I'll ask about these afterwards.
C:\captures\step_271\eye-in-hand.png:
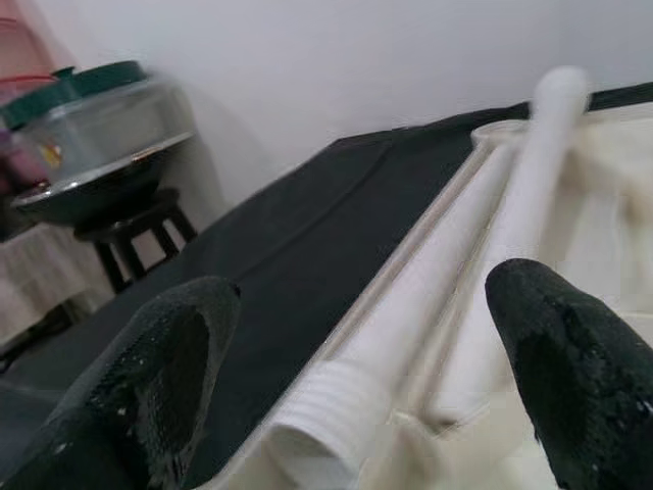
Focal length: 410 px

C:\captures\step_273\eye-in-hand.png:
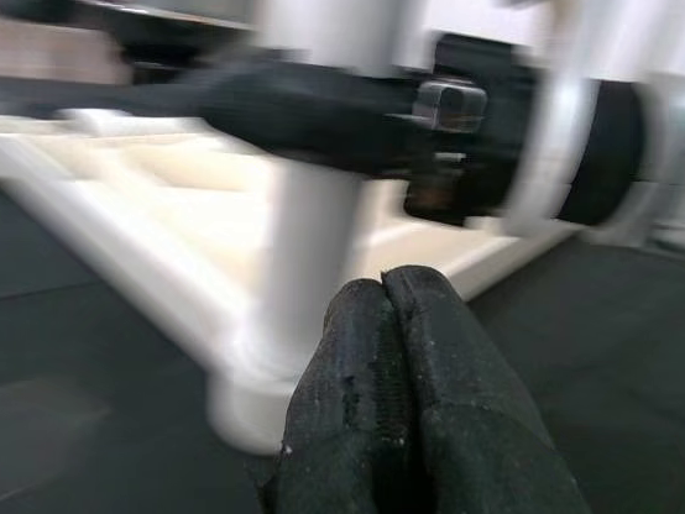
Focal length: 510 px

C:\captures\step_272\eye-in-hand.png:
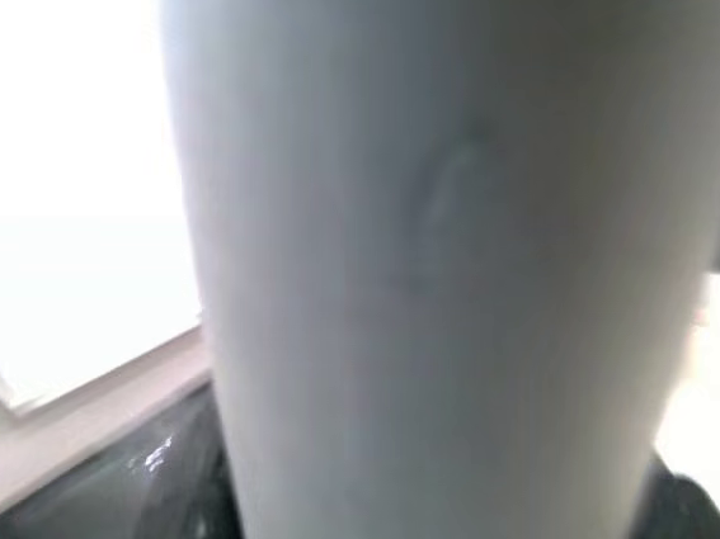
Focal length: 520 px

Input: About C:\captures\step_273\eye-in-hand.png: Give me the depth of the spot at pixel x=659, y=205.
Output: Maybe 146 mm.
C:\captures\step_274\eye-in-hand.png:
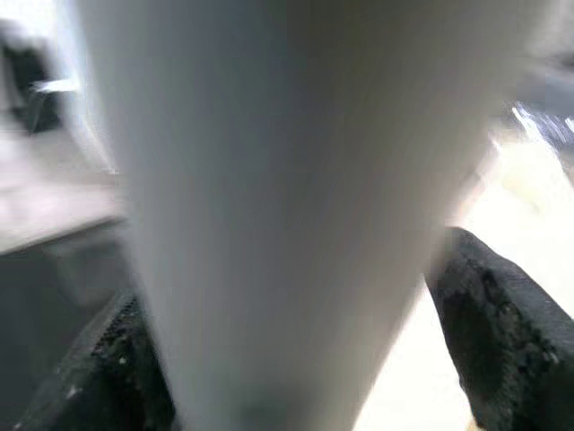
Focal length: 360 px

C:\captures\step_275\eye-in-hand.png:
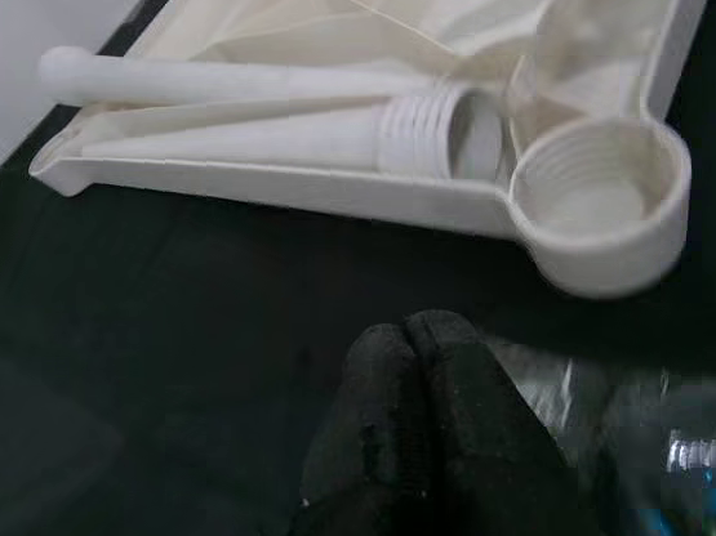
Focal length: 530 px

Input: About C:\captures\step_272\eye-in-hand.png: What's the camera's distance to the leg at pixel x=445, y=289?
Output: That's 53 mm.
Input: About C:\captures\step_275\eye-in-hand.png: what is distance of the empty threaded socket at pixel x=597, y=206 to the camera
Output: Roughly 184 mm from the viewpoint.
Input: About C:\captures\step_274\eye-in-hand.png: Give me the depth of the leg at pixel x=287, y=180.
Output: 49 mm from the camera.
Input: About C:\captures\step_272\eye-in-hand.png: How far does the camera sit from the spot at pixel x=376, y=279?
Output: About 54 mm.
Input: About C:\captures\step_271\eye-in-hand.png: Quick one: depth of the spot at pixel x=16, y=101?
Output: The spot at pixel x=16, y=101 sits about 811 mm away.
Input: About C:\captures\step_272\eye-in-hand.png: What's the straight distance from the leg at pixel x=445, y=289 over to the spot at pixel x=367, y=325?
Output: Just about 10 mm.
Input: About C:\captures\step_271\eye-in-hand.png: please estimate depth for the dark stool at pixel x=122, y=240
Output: Looks like 905 mm.
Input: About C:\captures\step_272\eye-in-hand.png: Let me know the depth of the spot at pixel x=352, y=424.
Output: The spot at pixel x=352, y=424 sits about 62 mm away.
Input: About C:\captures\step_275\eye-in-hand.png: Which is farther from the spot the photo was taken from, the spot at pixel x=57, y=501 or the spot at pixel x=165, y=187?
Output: The spot at pixel x=165, y=187 is farther.
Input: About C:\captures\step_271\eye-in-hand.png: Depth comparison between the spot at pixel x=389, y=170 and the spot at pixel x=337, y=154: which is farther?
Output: The spot at pixel x=337, y=154 is the more distant one.
